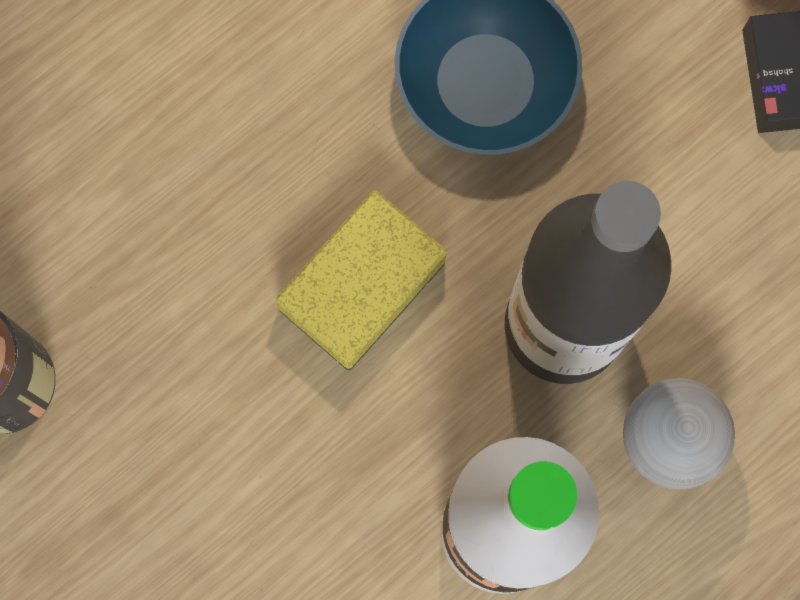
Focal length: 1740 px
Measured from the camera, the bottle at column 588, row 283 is 872 millimetres away.
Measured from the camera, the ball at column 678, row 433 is 1018 millimetres away.
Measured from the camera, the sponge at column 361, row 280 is 1066 millimetres away.
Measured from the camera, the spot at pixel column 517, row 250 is 1105 millimetres away.
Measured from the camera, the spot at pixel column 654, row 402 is 1031 millimetres away.
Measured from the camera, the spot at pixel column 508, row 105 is 1119 millimetres away.
